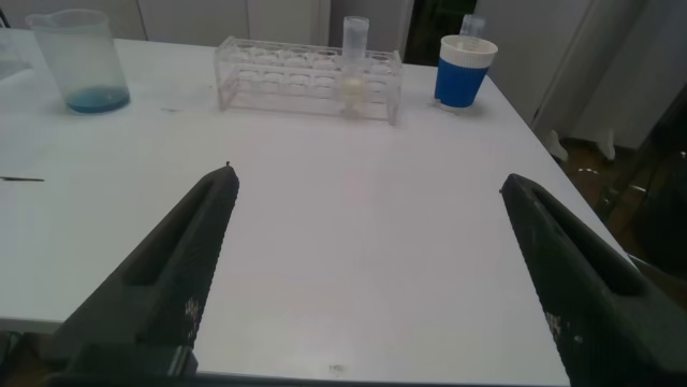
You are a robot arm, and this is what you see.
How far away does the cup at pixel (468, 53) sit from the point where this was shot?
45.4 centimetres
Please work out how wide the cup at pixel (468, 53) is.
6.1 centimetres
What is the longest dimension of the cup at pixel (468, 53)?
9.8 centimetres
